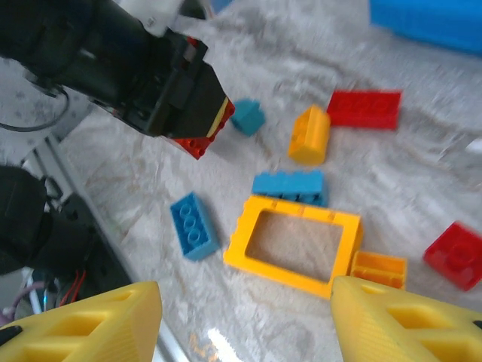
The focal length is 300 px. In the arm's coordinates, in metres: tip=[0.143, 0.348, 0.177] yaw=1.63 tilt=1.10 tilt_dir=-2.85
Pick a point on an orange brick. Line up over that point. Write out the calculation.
Orange brick: pixel (309, 133)
Where the gripper would land: (333, 342)
Gap right in the image ≈ 0.017 m (as if seen from straight overhead; perspective puts the point's pixel left of the landing spot)
Gap up in the image ≈ 0.164 m
Image right, in the arm's axes = (cos(yaw), sin(yaw)) = (cos(1.63), sin(1.63)) = (-0.059, 0.998)
Image up, in the arm's axes = (-sin(yaw), cos(yaw)) = (-0.998, -0.059)
Move = gap right × image right + gap up × image up = 0.017 × (-0.059, 0.998) + 0.164 × (-0.998, -0.059) = (-0.165, 0.007) m
Target = tip + move = (0.143, 0.348) + (-0.165, 0.007) = (-0.022, 0.355) m
Length of the move = √((-0.165)² + 0.007²) = 0.165 m
Lined up before moving (within 0.02 m)? 0.165 ≥ 0.02, so no
